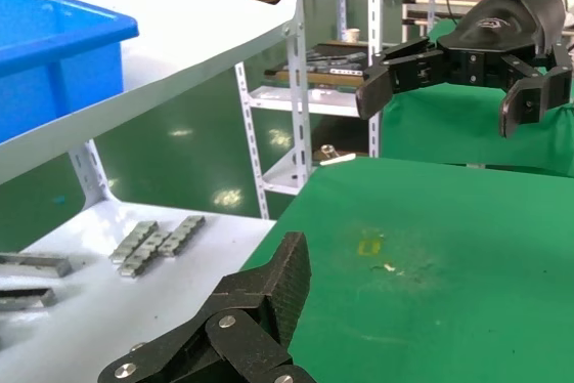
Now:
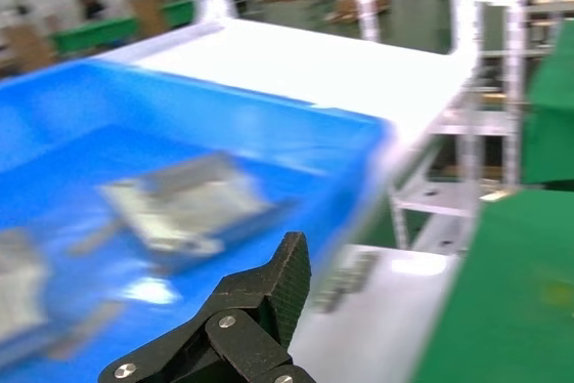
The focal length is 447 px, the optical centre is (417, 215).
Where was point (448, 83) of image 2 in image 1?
[260, 25]
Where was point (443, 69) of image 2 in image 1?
[261, 14]
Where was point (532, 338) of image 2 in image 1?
[337, 285]
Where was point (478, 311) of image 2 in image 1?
hidden
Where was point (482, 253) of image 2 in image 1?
[306, 210]
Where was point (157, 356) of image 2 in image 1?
on the gripper
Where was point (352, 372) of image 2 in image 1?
[153, 333]
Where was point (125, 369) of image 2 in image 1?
on the gripper
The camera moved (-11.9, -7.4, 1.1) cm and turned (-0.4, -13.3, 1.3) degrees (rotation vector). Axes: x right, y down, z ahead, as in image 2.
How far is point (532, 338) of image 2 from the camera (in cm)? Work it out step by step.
In image 1: (337, 285)
Lens distortion: small
Without the rotation = (337, 285) rotated by (0.4, 13.3, -1.3) degrees = (443, 281)
Parallax in x = 443 - 532 = -89 px
Pixels from centre = 443 - 417 = 26 px
Depth = (focal length · move right - pixels from centre · move ahead) / parallax = (447 · (-11.9) - 26 · 1.1) / (-89) = (-5319.3 - 28.6) / (-89) = -5347.9 / (-89) = 60.1 cm
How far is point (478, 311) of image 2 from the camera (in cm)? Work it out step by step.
In image 1: hidden, so can't triangulate
Depth ≈ 64.1 cm
